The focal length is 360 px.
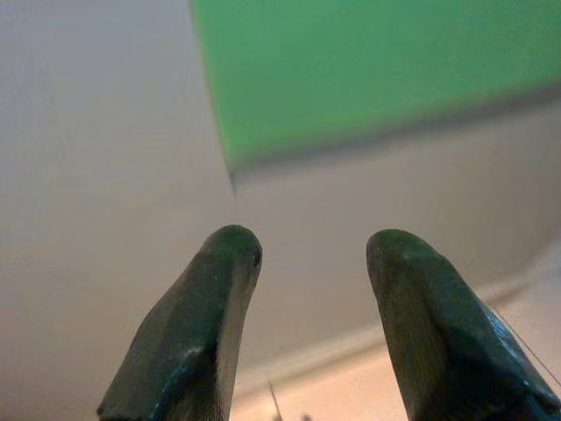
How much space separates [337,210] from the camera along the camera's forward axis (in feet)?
1.317

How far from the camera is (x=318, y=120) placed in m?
0.304

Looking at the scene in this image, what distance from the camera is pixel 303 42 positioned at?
0.253 m

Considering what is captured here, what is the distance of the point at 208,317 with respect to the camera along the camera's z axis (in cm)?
6.2

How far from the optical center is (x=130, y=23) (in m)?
0.218

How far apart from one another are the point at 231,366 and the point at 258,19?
0.223m

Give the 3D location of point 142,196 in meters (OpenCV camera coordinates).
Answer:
(-0.123, -0.012, 0.312)

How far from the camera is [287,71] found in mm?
265

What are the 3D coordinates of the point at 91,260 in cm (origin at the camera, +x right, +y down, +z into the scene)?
(-18.8, 5.0, 34.9)

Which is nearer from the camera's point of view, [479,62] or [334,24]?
[334,24]

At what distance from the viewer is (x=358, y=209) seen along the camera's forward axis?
1.350 ft

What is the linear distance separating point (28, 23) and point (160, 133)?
0.100 m

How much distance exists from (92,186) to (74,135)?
48 millimetres

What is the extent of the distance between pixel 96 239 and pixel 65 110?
5.19 inches

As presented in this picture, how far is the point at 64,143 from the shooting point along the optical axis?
260mm

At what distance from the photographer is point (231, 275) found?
7.3 centimetres

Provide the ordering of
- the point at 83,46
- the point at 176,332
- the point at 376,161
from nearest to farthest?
the point at 176,332, the point at 83,46, the point at 376,161

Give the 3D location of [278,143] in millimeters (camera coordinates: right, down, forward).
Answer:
(-5, -57, 309)

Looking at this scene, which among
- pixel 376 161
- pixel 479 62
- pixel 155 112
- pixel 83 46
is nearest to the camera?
pixel 83 46

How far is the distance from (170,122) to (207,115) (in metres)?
0.028

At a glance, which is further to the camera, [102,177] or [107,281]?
[107,281]

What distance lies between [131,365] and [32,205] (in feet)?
0.964

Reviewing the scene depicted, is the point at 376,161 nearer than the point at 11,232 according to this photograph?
No
